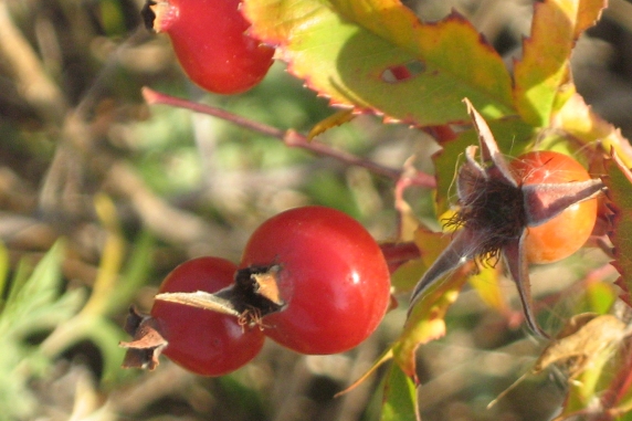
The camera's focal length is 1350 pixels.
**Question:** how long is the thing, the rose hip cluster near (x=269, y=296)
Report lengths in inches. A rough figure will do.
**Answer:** 1

